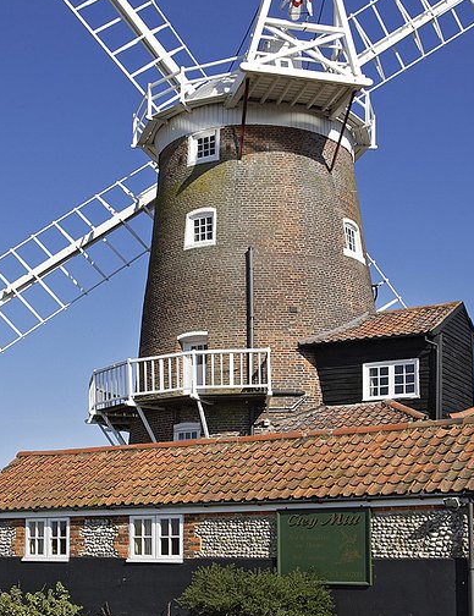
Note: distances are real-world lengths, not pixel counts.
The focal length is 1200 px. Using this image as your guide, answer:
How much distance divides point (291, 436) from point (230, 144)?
10797mm

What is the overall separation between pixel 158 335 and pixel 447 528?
14176mm

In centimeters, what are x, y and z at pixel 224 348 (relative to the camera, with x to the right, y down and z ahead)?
(-33, 105, 3112)

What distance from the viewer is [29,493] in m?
26.9

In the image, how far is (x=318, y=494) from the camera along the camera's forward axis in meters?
21.7

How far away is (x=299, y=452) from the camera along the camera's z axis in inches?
935

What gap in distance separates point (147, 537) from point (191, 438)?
7.58 meters

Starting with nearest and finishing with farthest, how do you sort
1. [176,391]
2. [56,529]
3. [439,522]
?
[439,522] < [56,529] < [176,391]

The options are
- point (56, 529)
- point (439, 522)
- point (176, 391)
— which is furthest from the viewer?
point (176, 391)

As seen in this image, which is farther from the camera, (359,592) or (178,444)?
(178,444)

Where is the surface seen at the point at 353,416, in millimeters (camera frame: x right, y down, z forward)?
(2840, 2617, 29321)

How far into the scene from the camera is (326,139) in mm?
33584

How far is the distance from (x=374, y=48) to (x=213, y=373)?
1118 cm

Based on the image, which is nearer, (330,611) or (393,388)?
(330,611)

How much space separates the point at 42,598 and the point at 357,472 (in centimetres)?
715

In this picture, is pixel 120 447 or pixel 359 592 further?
pixel 120 447

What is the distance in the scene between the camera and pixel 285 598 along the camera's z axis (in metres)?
20.4

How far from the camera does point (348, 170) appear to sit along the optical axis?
34.8 metres

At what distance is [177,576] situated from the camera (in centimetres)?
2320

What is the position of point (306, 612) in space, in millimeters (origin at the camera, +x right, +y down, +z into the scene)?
(1165, 5101, 20543)

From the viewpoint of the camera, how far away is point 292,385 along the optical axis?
102ft

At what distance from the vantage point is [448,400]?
30414mm

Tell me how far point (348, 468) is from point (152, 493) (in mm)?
4427
